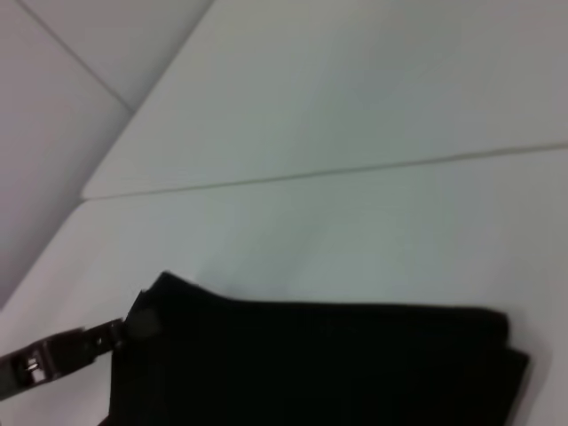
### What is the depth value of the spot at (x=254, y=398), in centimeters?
Approx. 34cm.

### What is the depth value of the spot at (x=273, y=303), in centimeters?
Approx. 39cm.

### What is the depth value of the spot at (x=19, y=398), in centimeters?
Approx. 53cm.

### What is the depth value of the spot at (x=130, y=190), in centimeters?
Approx. 68cm.

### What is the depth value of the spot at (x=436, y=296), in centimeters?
Approx. 32cm.

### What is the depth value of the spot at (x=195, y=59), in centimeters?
Approx. 84cm.

